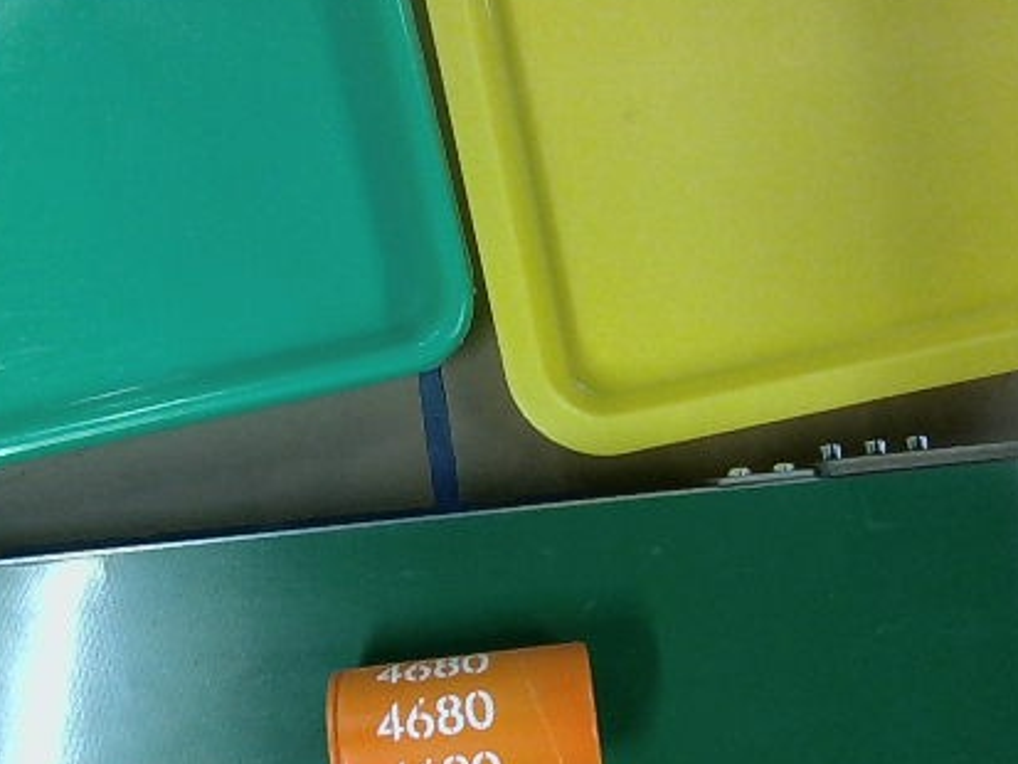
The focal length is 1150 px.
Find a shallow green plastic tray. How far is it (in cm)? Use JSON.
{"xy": [77, 203], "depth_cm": 43.2}
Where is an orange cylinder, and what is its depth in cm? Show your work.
Pixel: (472, 728)
Edges: (328, 745), (595, 714)
Span in the image = sqrt((595 - 328)**2 + (745 - 714)**2) = 269 px
Actual span ~ 8.1 cm
Distance = focal length * actual span / span in the image = 1150 * 8.1 / 269 = 34.6 cm
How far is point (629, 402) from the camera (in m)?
0.421
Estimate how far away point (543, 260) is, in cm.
42.8
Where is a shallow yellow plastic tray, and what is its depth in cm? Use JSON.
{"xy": [777, 191], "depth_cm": 43.2}
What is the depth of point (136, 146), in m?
0.430
